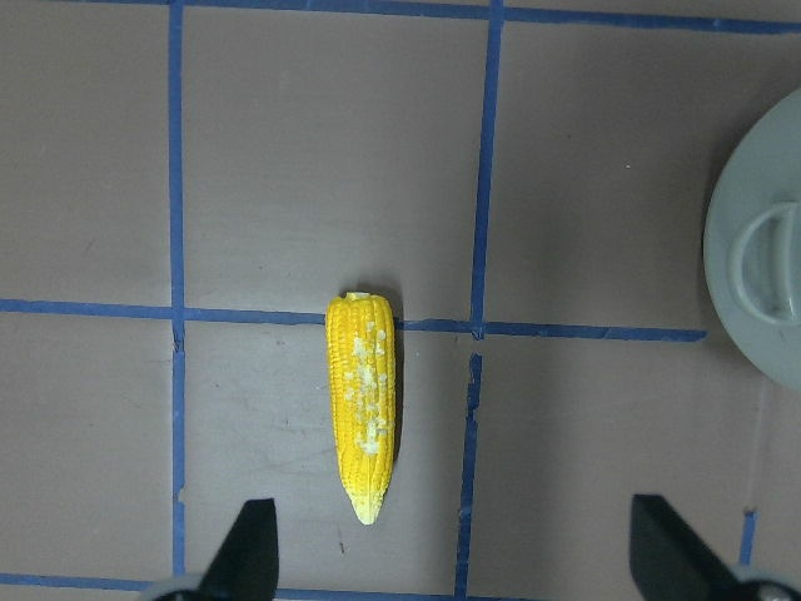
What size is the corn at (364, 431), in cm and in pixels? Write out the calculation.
True size: about 18.1 cm
Opposite edges: (358, 293), (369, 524)
Apparent size = sqrt((369 - 358)^2 + (524 - 293)^2) = 231 px
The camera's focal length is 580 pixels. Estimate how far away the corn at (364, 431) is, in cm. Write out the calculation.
Depth = focal length * true size / apparent size = 580 * 18.1 / 231 = 45.4 cm
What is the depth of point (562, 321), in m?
0.461
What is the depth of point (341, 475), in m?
0.445
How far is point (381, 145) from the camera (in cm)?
44.2
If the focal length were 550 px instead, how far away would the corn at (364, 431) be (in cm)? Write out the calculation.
Depth = focal length * true size / apparent size = 550 * 18.1 / 231 = 43.1 cm
